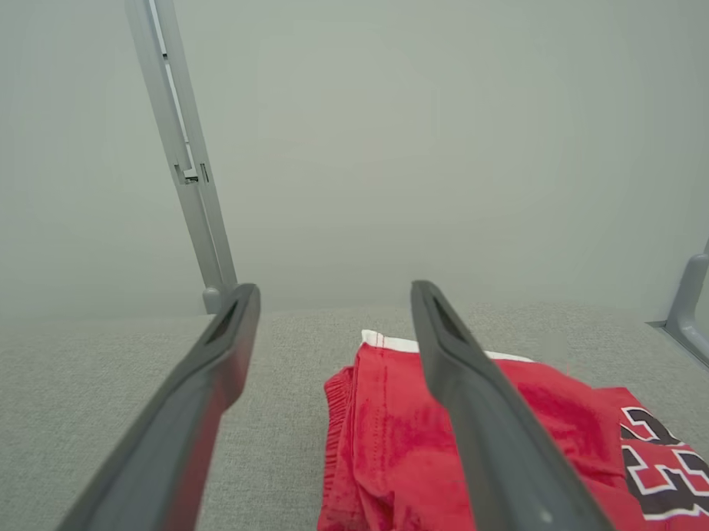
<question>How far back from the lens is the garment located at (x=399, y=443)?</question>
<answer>Roughly 20 centimeters from the viewpoint.</answer>
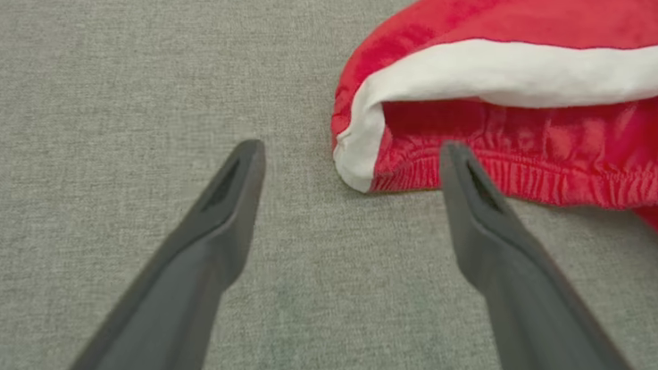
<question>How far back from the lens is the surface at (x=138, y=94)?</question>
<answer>Roughly 19 centimeters from the viewpoint.</answer>
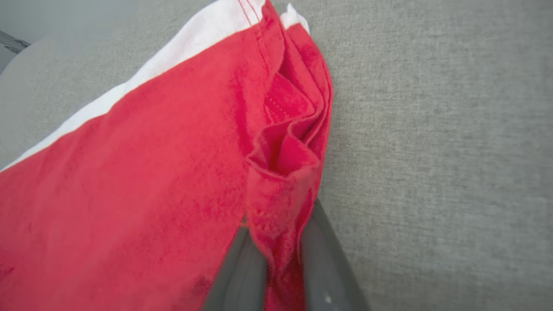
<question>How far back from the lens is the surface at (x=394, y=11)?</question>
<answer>Roughly 11 centimeters from the viewpoint.</answer>
